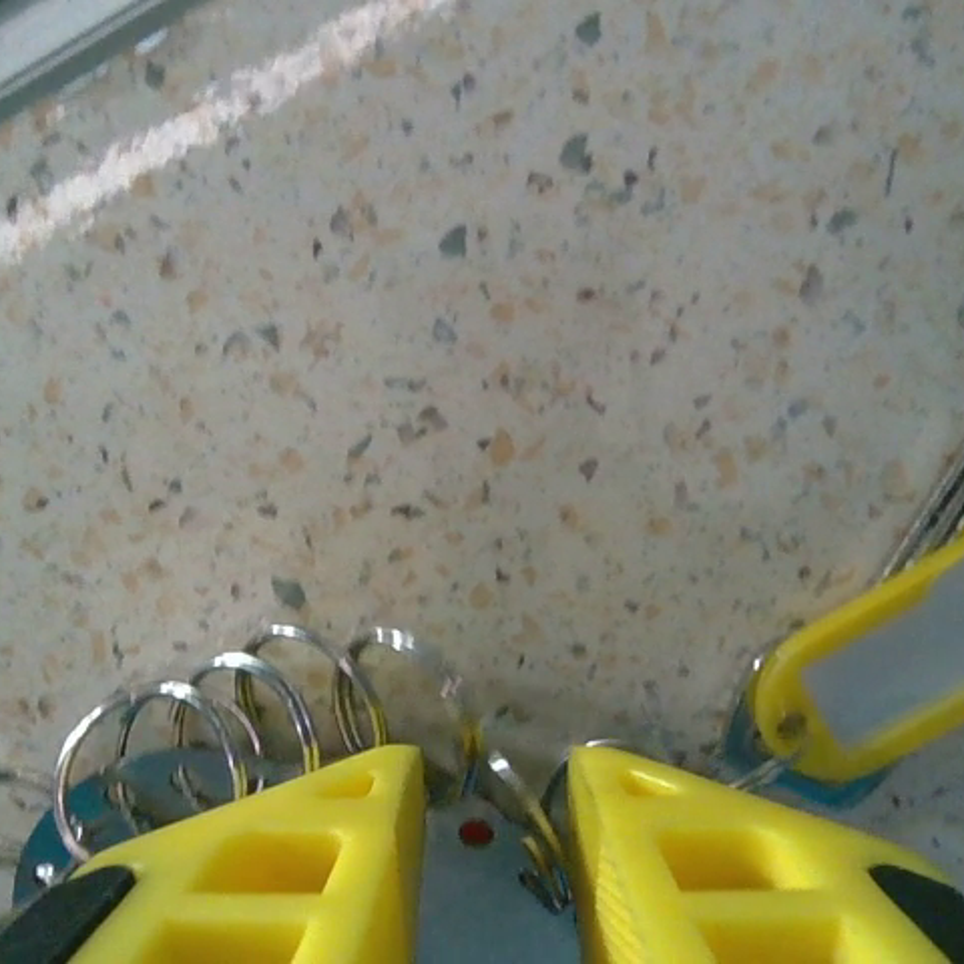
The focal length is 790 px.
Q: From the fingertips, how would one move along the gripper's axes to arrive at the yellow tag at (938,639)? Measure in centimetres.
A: 5.7 right; 1.1 up; 1.3 forward
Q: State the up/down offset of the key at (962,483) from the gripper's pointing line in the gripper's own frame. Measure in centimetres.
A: 3.1 up
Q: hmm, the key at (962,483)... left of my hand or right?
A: right
